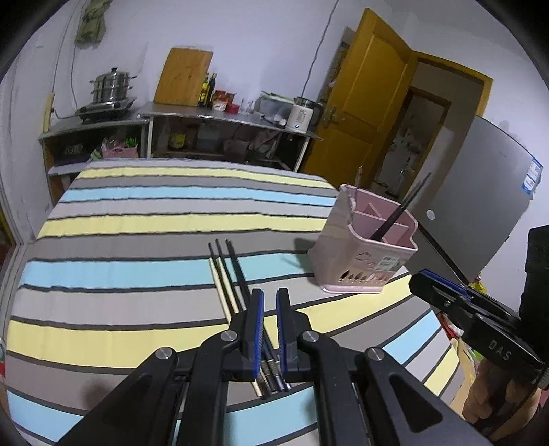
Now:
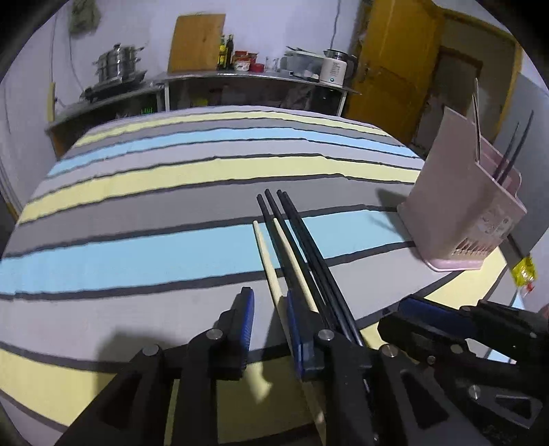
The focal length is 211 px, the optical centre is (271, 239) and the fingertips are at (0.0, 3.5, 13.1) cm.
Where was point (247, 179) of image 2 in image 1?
[208, 231]
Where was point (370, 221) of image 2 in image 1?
[281, 260]
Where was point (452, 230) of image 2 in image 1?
[336, 265]
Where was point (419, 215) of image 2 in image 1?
[320, 255]
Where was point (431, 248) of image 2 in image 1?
[327, 278]
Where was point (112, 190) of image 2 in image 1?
[123, 228]
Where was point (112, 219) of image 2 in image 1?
[127, 248]
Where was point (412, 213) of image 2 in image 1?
[317, 254]
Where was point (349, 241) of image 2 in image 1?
[263, 272]
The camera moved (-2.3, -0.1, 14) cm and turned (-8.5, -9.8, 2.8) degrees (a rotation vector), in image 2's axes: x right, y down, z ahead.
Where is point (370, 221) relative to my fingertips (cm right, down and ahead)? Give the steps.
Match in image 1: (281, 260)
Lens distortion: too large to triangulate
Depth ≈ 19.1 cm
Right of the camera ≈ 9.7 cm
Down from the camera ≈ -1.8 cm
From the fingertips = (right, down, depth) - fingertips = (9.7, -1.8, 19.1) - (0.0, 3.5, 13.1) = (9.7, -5.3, 6.0) cm
Between the fingers? no
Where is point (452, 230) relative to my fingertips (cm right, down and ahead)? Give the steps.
Match in image 1: (336, 265)
Lens distortion: too large to triangulate
Depth ≈ 13.8 cm
Right of the camera ≈ 16.3 cm
Down from the camera ≈ -0.9 cm
From the fingertips = (right, down, depth) - fingertips = (16.3, -0.9, 13.8) - (0.0, 3.5, 13.1) = (16.3, -4.4, 0.7) cm
Between the fingers? no
